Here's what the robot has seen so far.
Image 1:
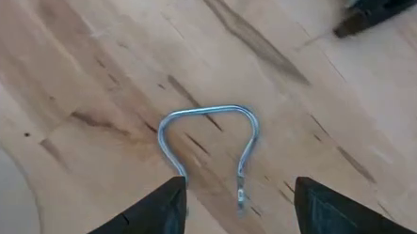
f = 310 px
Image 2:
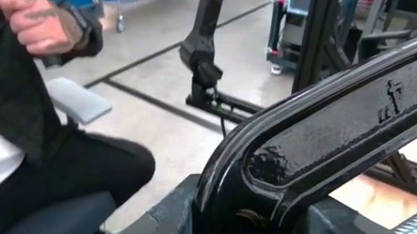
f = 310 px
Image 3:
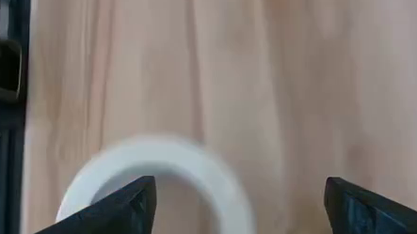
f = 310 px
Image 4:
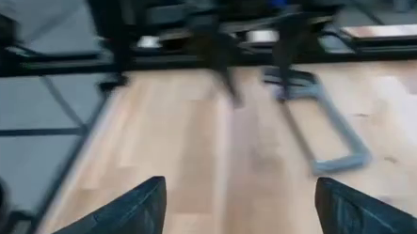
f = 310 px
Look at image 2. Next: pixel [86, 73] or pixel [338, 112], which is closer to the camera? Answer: Pixel [338, 112] is closer to the camera.
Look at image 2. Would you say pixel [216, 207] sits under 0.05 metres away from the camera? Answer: no
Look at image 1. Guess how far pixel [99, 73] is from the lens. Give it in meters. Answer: Maybe 0.15 metres.
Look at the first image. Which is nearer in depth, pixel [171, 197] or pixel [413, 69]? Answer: Closer: pixel [171, 197]
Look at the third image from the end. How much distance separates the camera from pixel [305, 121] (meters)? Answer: About 0.09 metres.
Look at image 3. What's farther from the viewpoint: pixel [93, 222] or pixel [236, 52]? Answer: The farther one is pixel [236, 52].
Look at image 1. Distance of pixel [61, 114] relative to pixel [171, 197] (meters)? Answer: About 0.10 metres.
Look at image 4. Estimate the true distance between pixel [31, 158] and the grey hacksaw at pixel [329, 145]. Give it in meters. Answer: ~1.77 metres
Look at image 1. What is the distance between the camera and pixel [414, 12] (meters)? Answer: Its depth is about 0.14 metres.
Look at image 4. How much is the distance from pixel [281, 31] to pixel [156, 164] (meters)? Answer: approx 0.22 metres
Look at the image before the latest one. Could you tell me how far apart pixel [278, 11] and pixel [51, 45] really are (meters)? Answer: Best guess: 0.18 metres.
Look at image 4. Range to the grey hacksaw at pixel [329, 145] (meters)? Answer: About 0.40 metres.
